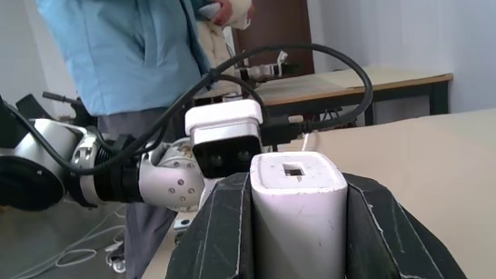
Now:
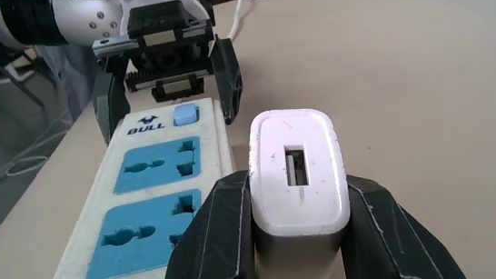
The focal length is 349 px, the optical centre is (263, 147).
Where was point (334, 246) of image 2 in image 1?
on the gripper
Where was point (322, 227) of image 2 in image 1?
moved
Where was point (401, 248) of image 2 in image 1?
on the gripper
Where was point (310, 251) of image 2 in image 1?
on the gripper
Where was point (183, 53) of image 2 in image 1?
hidden
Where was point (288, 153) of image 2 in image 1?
moved
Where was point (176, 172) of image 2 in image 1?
out of view
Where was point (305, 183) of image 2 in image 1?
moved
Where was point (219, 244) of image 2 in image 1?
on the gripper
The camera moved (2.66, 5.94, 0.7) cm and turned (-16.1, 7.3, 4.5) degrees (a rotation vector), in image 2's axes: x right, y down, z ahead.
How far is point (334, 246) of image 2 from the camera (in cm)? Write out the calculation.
Same point in image 1: it moves with the camera, so can't triangulate
Estimated depth ≈ 8.0 cm
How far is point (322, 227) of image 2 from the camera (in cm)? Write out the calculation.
Same point in image 1: it moved, so can't triangulate
Estimated depth ≈ 7.6 cm
